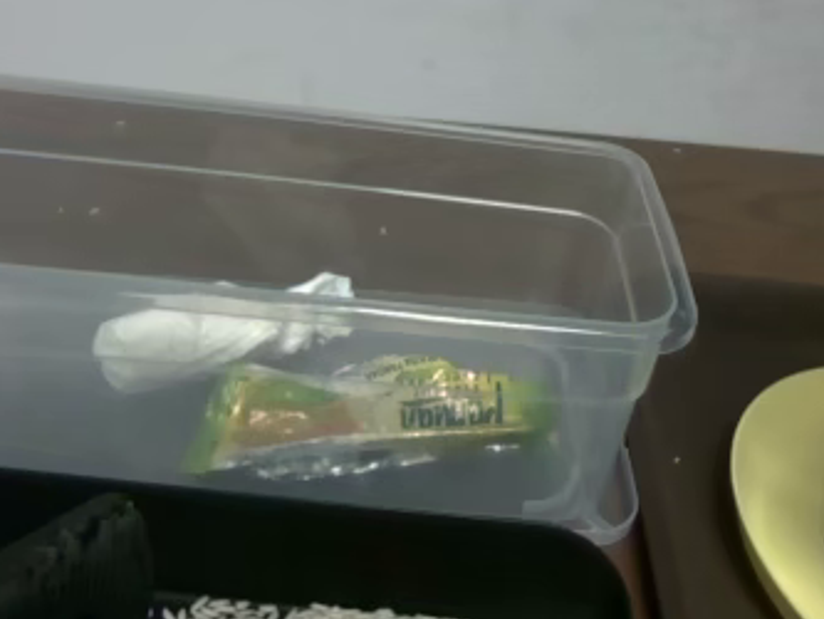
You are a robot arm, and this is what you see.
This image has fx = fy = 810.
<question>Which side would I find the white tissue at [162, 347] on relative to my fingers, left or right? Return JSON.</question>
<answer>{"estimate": "left"}</answer>
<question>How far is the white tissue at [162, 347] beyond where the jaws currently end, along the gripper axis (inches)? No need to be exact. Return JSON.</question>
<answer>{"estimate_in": 6}</answer>
